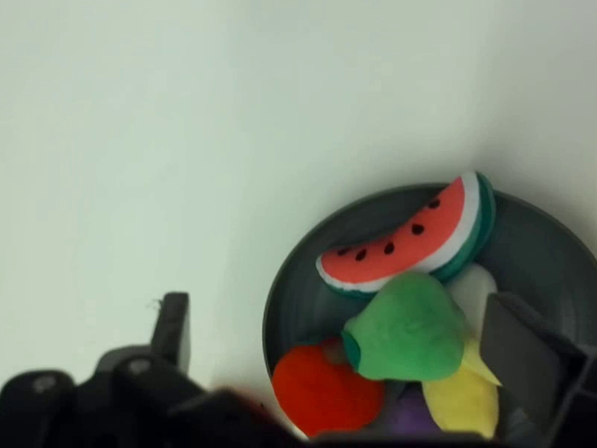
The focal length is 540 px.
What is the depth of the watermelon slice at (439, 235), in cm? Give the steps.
Actual span ≈ 11.7 cm
Opposite edges: (341, 291), (494, 205)
Apparent span = √((494 − 341)² + (291 − 205)²) = 176 px
Distance = focal length × actual span / apparent span = 540 × 11.7 / 176 = 35.9 cm
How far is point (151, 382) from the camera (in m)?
0.11
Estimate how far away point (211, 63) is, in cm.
42.8
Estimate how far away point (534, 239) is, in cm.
39.3
